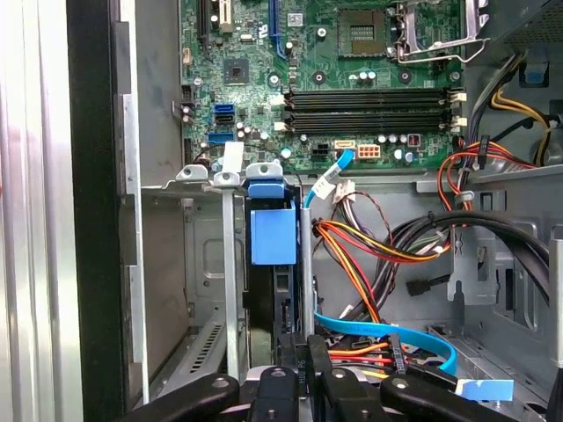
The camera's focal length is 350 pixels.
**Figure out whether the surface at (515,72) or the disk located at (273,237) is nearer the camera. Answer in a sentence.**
Looking at the disk located at (273,237) and the surface at (515,72), what sits nearer the lens is the disk located at (273,237).

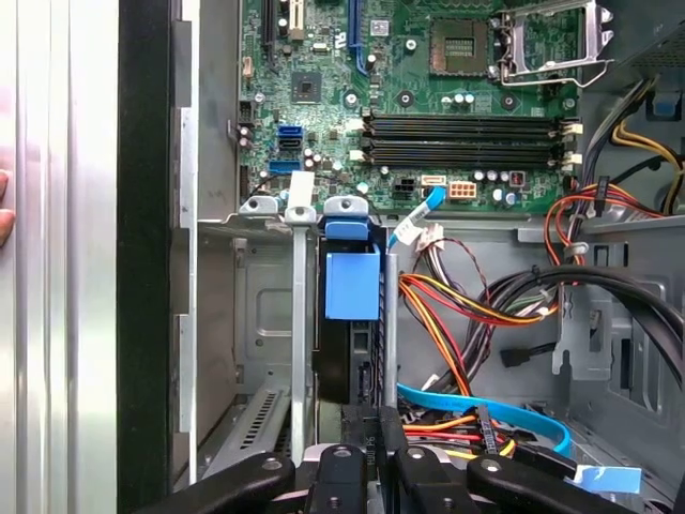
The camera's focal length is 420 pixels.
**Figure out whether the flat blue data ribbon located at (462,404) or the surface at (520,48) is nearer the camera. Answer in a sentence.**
Looking at the surface at (520,48) and the flat blue data ribbon located at (462,404), what sits nearer the lens is the flat blue data ribbon located at (462,404).

